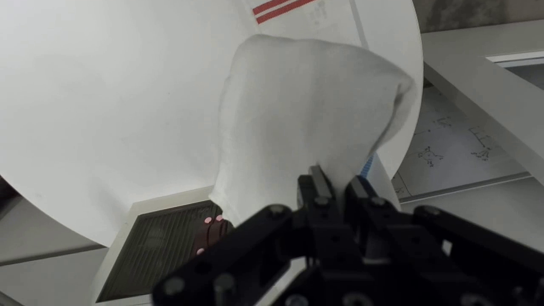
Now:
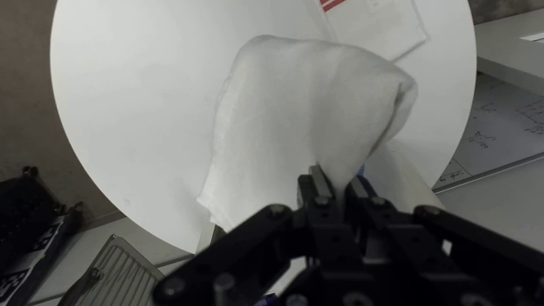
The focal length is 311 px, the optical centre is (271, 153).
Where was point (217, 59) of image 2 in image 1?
[134, 59]
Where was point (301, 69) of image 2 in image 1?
moved
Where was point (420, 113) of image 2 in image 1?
hidden
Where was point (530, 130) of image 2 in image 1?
[476, 154]
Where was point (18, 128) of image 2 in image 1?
out of view
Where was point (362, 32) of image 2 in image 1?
hidden
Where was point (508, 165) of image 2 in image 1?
[447, 189]
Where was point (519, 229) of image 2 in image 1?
hidden
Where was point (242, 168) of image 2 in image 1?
moved
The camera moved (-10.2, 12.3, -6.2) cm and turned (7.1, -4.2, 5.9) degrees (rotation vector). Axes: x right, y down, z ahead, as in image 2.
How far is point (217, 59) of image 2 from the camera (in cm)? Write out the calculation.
In image 1: (134, 59)
Lens distortion: small
Corrected for the turn = (134, 59) rotated by (-7.1, 4.2, -5.9) degrees = (157, 114)
Parallax in x = 157 - 217 = -60 px
Pixels from centre = 157 - 271 = -114 px
Depth = (focal length * move right - pixels from centre * move ahead) / parallax = (311 * (-10.2) - (-114) * (-6.2)) / (-60) = (-3172.2 - 706.8) / (-60) = -3879 / (-60) = 64.7 cm
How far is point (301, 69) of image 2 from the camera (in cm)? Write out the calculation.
In image 1: it moved, so can't triangulate
Depth: about 17.9 cm
